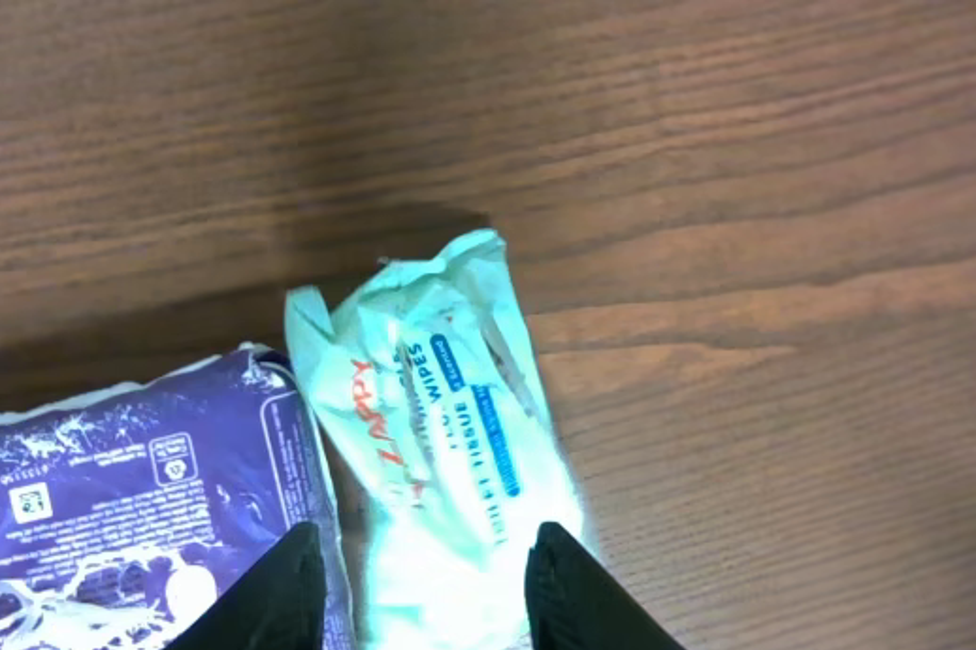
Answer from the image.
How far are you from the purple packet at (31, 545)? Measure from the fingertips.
It's 0.100 m.
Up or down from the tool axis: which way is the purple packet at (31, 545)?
It's down.
